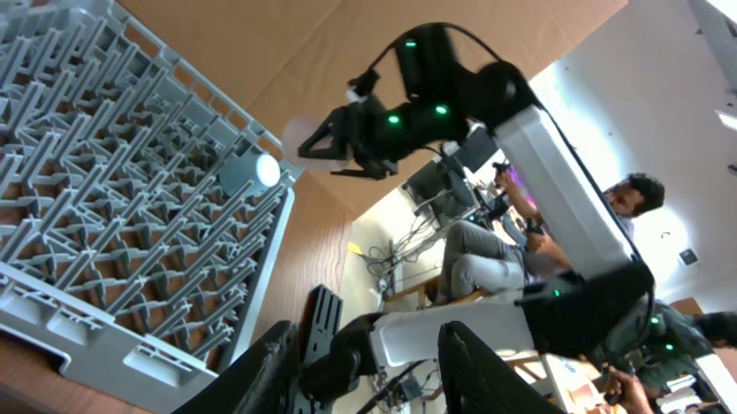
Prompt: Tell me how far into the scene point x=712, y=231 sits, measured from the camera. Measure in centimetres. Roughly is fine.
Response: 419 cm.

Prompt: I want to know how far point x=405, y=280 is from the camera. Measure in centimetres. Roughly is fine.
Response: I'd estimate 314 cm.

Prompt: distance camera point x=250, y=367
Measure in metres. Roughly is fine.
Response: That's 0.07 m.

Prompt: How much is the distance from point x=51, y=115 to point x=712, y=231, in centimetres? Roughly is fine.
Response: They're about 568 cm apart.

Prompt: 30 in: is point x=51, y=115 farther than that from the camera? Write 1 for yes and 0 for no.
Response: 0

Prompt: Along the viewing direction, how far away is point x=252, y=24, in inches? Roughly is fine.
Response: Depth: 32 in.

